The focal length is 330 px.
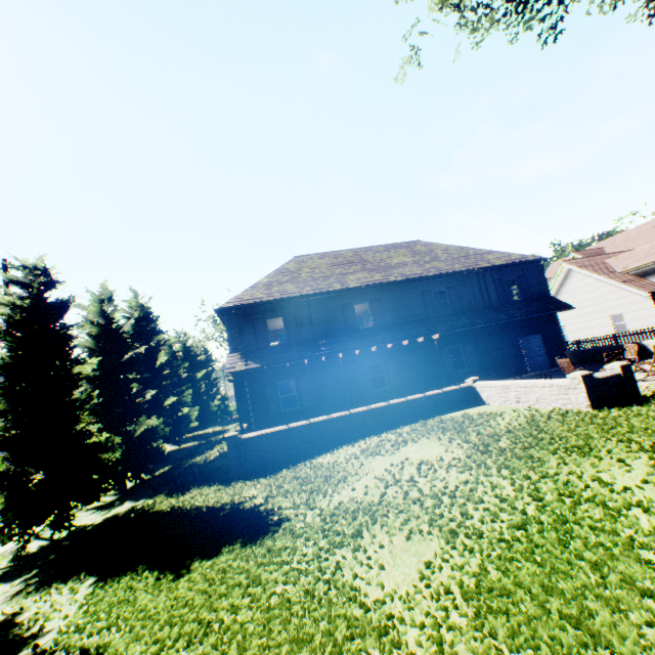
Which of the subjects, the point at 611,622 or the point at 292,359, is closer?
the point at 611,622

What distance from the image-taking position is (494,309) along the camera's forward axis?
65.3 feet

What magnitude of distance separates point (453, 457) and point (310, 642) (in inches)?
206

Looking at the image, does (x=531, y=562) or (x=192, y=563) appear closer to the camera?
(x=531, y=562)

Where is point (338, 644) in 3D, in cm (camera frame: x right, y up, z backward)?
(11, -326, -337)

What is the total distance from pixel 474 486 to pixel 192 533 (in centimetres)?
684

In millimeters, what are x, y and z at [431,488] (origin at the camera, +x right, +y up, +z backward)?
(2043, -3170, -6441)

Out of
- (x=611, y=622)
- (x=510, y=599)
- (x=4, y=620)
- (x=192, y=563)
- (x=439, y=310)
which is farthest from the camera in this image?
(x=439, y=310)

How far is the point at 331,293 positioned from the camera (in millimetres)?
18328

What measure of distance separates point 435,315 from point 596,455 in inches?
555

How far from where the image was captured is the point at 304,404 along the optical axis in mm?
17359

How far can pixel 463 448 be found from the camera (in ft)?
26.8

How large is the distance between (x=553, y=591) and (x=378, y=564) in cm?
205

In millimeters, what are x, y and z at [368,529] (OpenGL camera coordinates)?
(692, -3375, -5469)

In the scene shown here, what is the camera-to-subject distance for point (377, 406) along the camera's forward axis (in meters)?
12.9

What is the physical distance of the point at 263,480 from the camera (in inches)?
420

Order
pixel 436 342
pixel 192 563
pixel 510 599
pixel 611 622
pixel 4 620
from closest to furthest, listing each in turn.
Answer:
pixel 611 622 → pixel 510 599 → pixel 192 563 → pixel 4 620 → pixel 436 342

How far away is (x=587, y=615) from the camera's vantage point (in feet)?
9.47

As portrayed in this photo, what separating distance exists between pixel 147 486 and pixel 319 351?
1055 cm

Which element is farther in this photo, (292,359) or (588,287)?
(588,287)

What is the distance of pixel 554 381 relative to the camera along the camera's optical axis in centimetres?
980

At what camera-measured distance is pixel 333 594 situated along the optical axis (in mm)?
4164

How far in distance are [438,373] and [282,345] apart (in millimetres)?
9084
